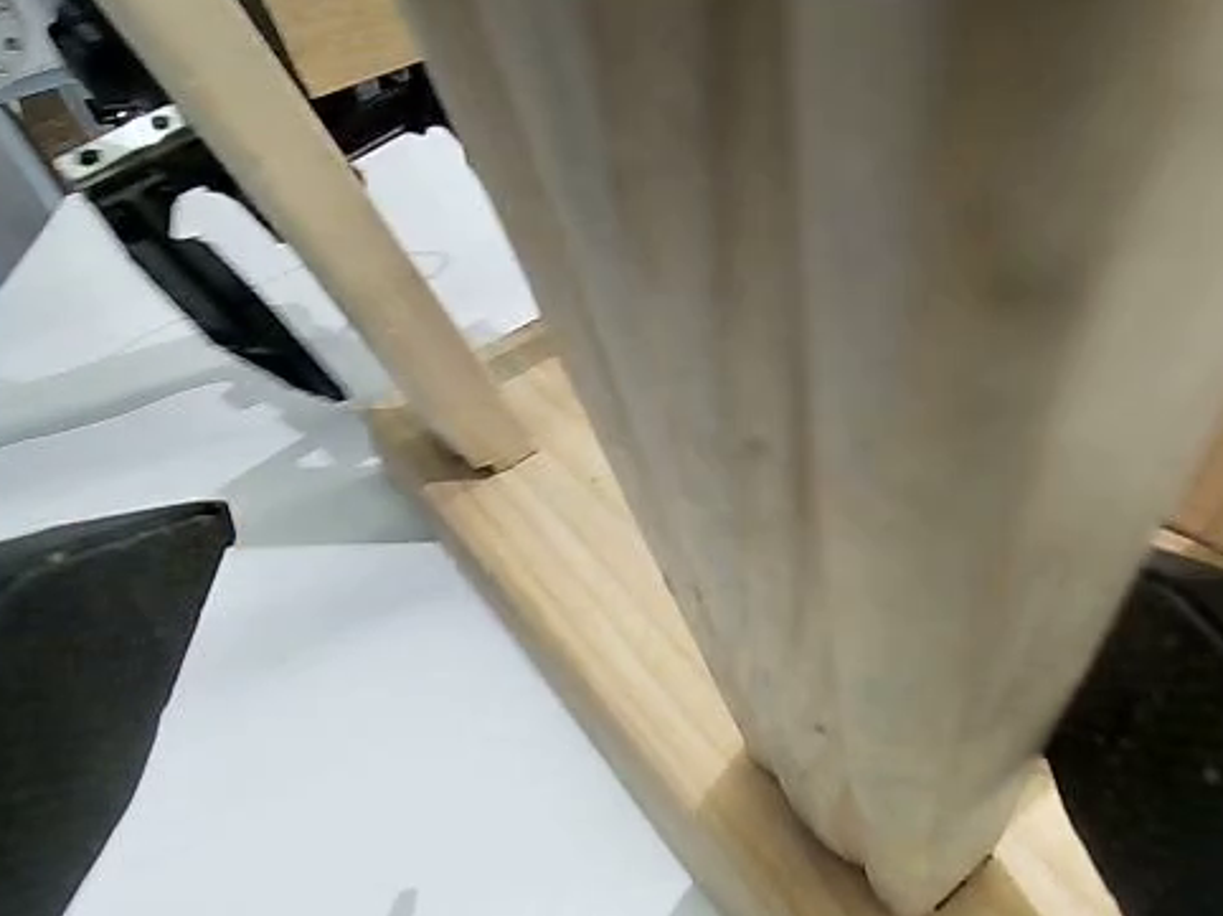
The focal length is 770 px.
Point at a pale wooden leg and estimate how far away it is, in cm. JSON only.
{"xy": [201, 26], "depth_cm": 14.9}
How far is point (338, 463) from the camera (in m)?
0.265
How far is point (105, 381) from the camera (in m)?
0.356
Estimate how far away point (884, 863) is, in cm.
10.5
